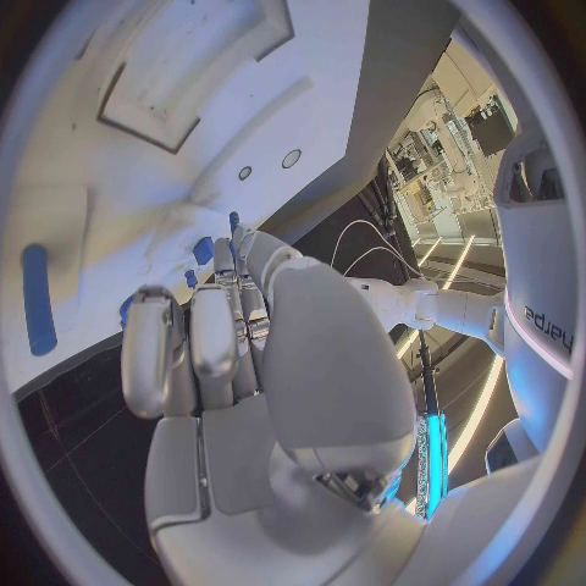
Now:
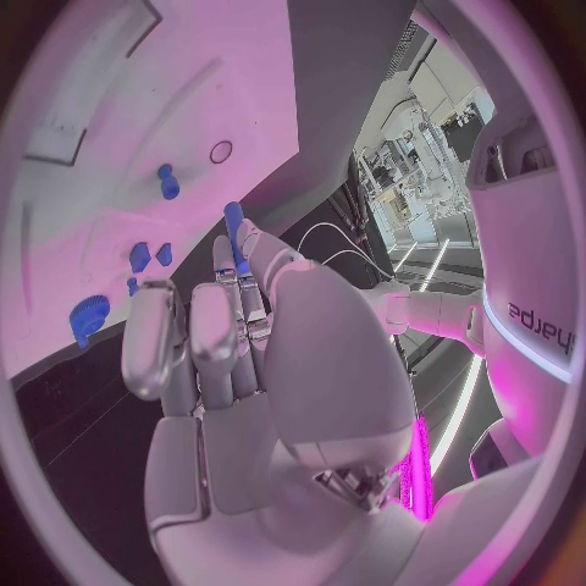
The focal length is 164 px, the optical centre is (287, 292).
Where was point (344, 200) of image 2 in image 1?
[373, 195]
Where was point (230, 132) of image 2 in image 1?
[301, 142]
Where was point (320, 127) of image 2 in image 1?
[365, 135]
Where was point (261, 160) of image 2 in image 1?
[316, 165]
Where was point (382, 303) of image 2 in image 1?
[412, 299]
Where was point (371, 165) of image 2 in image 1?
[395, 156]
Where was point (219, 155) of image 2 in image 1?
[289, 161]
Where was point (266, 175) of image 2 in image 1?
[316, 177]
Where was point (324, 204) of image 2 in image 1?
[353, 200]
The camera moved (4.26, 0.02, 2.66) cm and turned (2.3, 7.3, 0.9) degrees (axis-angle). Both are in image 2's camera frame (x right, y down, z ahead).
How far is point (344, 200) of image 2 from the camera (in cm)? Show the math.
Same point in image 1: (373, 195)
Lens distortion: too large to triangulate
Depth by eye ≈ 66.4 cm
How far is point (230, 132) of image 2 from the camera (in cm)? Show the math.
Same point in image 1: (301, 142)
Lens distortion: too large to triangulate
Depth by eye ≈ 11.0 cm
